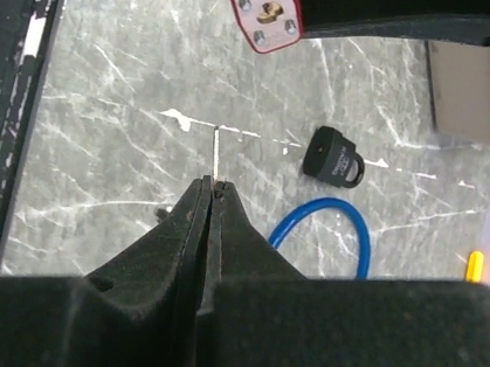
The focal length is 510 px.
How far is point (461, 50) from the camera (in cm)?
60.3
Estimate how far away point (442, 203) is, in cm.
72.3
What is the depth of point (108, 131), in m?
0.42
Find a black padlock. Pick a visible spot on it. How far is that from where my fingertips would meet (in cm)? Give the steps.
Where the fingertips would meet: pixel (211, 189), depth ~ 14.9 cm
Black padlock: pixel (333, 163), depth ~ 53.9 cm
Ahead = object depth - fingertip depth = 53.9 - 14.9 = 39.0 cm
Right of the fingertips ~ 11.5 cm
Down from the fingertips ~ 2.2 cm
Straight-line distance = sqrt(ahead**2 + right**2 + down**2) = sqrt(39.0**2 + 11.5**2 + 2.2**2) = 40.7 cm
